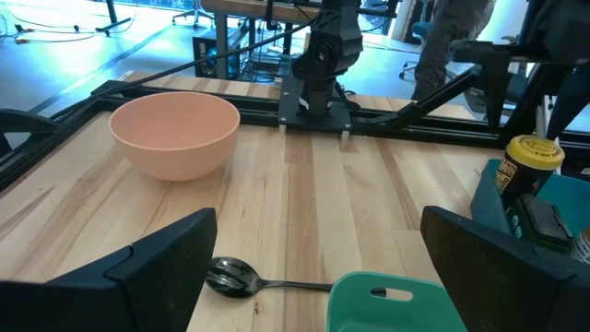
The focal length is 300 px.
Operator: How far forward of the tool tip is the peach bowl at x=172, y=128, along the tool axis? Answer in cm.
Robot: 31.4
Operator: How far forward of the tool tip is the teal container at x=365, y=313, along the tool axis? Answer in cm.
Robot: 9.1
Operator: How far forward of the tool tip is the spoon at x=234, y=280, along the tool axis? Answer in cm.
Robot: 11.4
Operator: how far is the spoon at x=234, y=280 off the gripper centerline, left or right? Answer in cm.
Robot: 6.5 left
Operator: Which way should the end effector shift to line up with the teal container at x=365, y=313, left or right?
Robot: right
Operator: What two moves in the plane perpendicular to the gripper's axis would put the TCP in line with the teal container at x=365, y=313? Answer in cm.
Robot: 4.5 right, 13.8 down
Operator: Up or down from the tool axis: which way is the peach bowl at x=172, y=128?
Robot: down
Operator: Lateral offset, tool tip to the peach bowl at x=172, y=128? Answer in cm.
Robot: 18.5 left
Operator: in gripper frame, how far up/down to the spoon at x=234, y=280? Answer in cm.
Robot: 12.4 down
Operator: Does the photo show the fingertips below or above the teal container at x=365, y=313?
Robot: above
